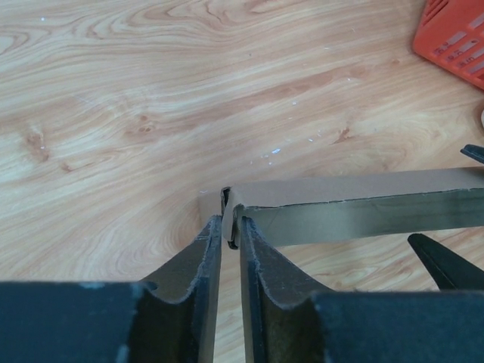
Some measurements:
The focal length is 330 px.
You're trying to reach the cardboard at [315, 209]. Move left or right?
Right!
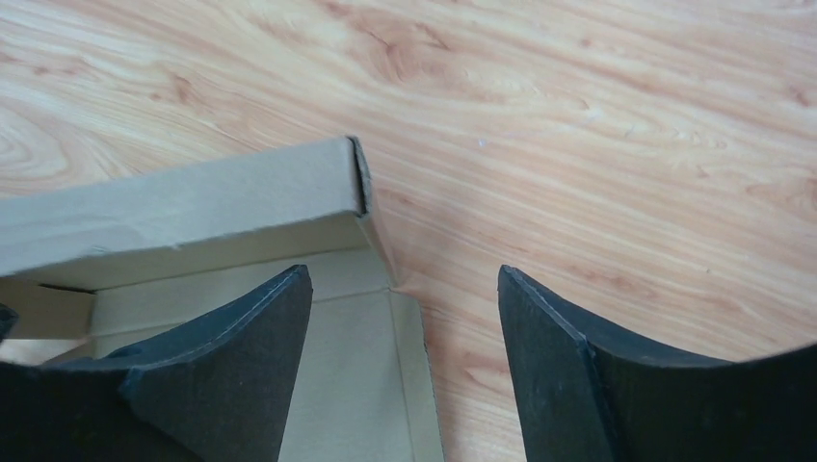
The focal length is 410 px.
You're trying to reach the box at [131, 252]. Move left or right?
Left!
